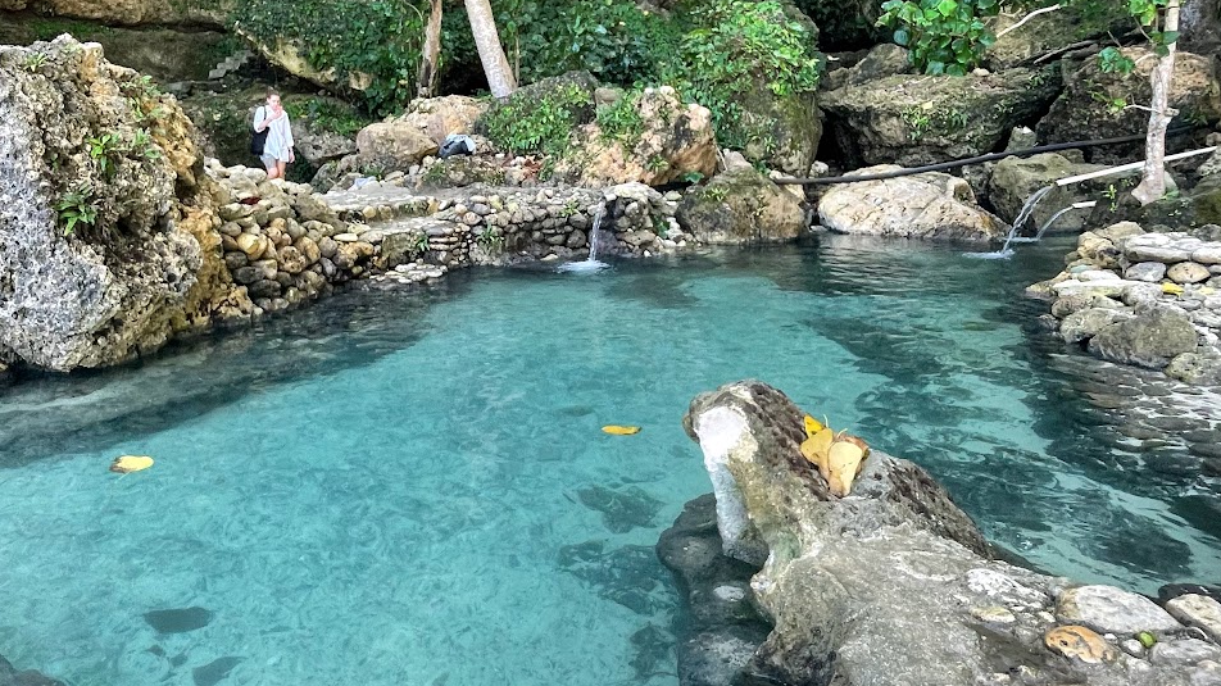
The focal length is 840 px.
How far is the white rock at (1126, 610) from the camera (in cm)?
237.3
